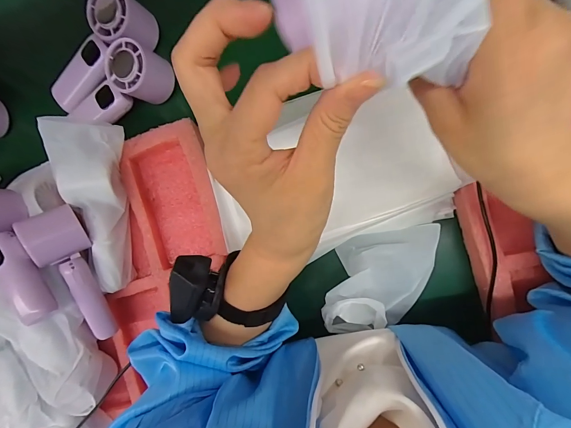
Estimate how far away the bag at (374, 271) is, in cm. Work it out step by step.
Edge pixels: (327, 329), (439, 225)
Actual size ≈ 16.8 cm
Size in the image = sqrt((439 - 327)^2 + (329 - 225)^2) = 153 px
Focal length ≈ 310 px
Distance = focal length * actual size / size in the image = 310 * 16.8 / 153 = 34.0 cm
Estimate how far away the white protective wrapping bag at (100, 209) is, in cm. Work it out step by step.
Edge pixels: (67, 117), (121, 289)
Actual size ≈ 20.0 cm
Size in the image = sqrt((121 - 67)^2 + (289 - 117)^2) = 180 px
Distance = focal length * actual size / size in the image = 310 * 20.0 / 180 = 34.4 cm
